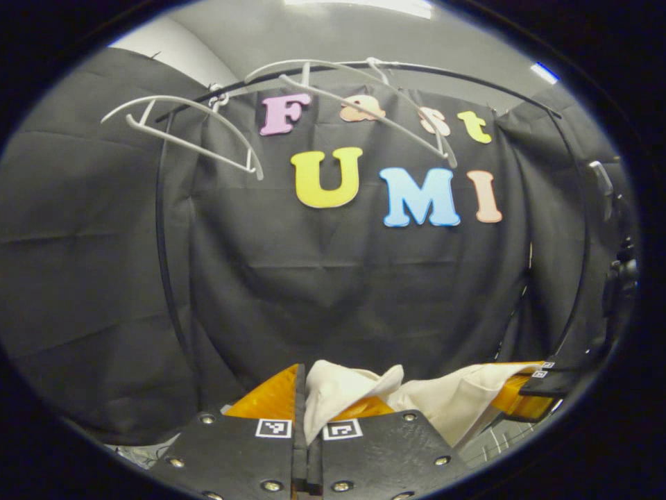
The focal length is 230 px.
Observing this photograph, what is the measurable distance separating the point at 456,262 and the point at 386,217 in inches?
13.18

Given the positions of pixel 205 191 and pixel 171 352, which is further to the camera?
pixel 205 191

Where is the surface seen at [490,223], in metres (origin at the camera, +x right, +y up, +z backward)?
(0.664, 0.127, -0.758)

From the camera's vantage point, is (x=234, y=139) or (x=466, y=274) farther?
(x=234, y=139)

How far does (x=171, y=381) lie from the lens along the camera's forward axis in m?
0.610

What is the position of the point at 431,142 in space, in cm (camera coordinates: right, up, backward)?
(46.6, 55.5, -84.4)

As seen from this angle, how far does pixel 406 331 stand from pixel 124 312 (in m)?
1.038

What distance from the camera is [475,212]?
2.551ft

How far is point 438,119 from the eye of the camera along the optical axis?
0.862m

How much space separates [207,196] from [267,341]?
773 mm

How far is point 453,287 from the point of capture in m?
0.745

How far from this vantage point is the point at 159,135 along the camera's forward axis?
7.33 inches

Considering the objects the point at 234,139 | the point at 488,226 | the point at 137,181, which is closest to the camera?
the point at 137,181

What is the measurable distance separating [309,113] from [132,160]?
0.855 m

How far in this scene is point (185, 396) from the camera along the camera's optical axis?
25.59 inches

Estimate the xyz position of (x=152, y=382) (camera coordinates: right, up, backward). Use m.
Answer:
(-0.711, -0.621, -0.512)

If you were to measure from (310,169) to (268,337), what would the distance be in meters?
0.801

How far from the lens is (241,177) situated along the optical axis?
0.876 m

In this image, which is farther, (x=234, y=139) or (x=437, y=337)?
(x=234, y=139)

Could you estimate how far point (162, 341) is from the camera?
25.10 inches

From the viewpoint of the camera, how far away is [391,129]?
88.1cm

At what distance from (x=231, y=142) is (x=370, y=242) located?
0.867m

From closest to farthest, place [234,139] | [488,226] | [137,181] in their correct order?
[137,181] < [488,226] < [234,139]
